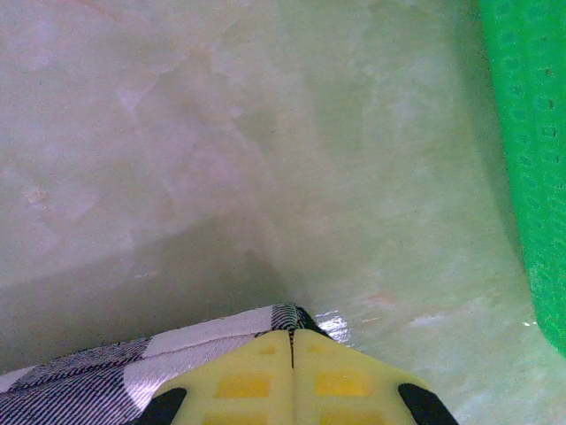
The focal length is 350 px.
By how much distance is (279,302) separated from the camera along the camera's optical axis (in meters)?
0.126

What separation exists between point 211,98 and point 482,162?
0.320 feet

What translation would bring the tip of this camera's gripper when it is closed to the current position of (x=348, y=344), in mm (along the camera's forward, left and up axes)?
(43, -23, -16)

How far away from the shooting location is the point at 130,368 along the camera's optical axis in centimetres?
9.6

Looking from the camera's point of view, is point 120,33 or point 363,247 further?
point 363,247

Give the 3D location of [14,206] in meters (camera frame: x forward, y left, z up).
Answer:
(0.104, 0.083, 0.002)

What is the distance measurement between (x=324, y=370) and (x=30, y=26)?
0.116 m

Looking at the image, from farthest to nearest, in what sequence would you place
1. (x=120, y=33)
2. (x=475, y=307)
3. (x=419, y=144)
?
(x=475, y=307), (x=419, y=144), (x=120, y=33)

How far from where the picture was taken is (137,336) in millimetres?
121

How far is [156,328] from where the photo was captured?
121mm

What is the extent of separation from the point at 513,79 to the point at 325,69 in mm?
54

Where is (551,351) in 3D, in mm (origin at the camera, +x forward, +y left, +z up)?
(154, -120, -63)

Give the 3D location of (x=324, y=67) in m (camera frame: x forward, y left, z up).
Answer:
(0.108, -0.012, 0.045)

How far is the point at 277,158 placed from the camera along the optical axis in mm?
113

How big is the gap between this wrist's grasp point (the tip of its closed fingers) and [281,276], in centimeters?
3.4

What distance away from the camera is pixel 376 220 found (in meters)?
0.124

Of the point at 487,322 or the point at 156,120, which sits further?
the point at 487,322

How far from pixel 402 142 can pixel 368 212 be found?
0.027 m

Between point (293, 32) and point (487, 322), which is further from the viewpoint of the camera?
point (487, 322)

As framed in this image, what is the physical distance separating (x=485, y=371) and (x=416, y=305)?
52 millimetres

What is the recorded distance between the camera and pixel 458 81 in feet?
0.378

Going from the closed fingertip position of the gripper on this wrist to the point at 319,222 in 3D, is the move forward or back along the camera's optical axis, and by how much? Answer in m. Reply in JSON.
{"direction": "forward", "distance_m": 0.028}

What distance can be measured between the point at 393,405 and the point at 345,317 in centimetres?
7.6

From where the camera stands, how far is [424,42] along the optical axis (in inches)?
4.33

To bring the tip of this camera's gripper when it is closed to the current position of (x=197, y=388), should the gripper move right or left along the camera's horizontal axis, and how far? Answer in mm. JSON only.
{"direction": "left", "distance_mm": 18}

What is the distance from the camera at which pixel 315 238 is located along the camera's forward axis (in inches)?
4.80

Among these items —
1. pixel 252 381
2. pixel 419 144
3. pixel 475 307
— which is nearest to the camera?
pixel 252 381
